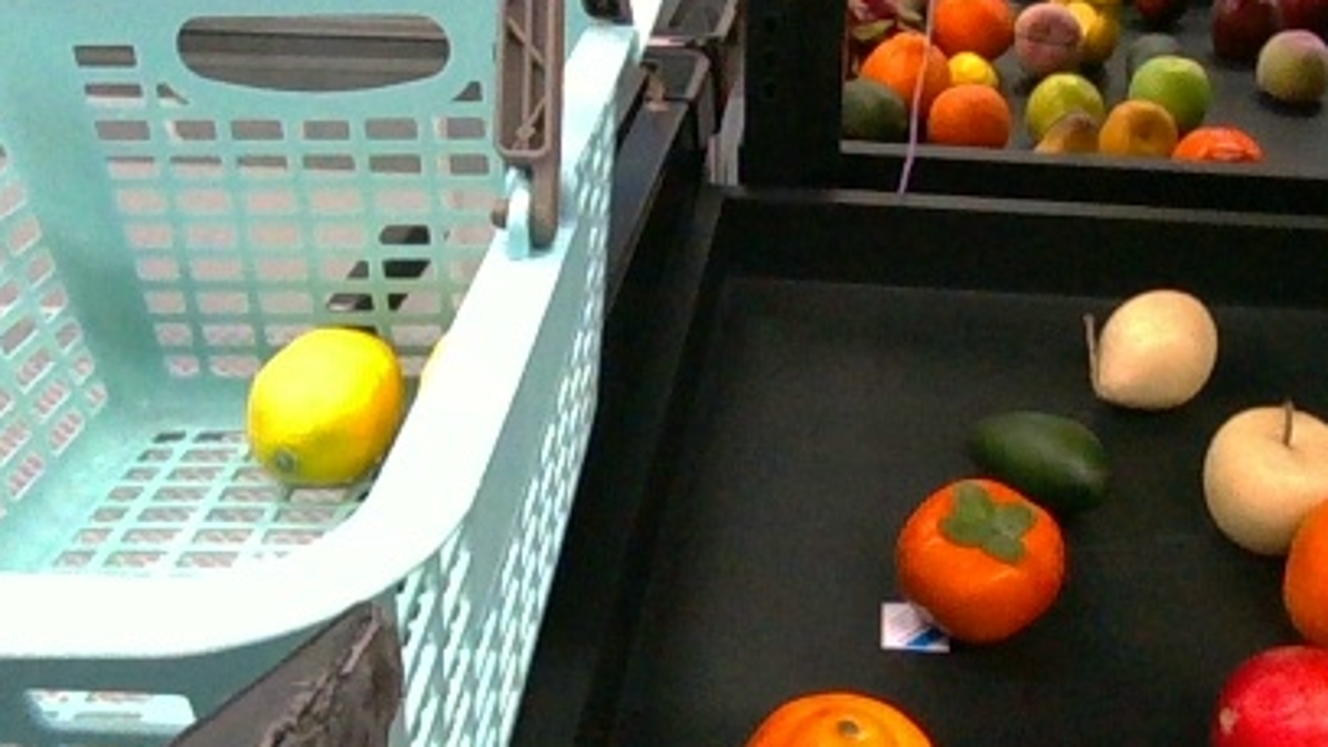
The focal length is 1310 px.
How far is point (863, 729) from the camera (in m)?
0.505
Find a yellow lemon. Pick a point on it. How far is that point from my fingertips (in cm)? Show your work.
Where the fingertips would meet: pixel (911, 659), depth ≈ 10.2 cm
Yellow lemon: pixel (324, 396), depth ≈ 49.6 cm
Forward = object depth − fingertip depth = 49.6 − 10.2 = 39.4 cm
Right of the fingertips ≈ -18.9 cm
Down from the fingertips ≈ -1.7 cm
Distance = √(forward² + right² + down²) = √(39.4² + (-18.9)² + (-1.7)²) = 43.7 cm
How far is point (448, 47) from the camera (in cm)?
49.9
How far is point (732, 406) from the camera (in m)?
0.857
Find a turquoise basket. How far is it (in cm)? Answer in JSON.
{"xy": [40, 239], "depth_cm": 51.7}
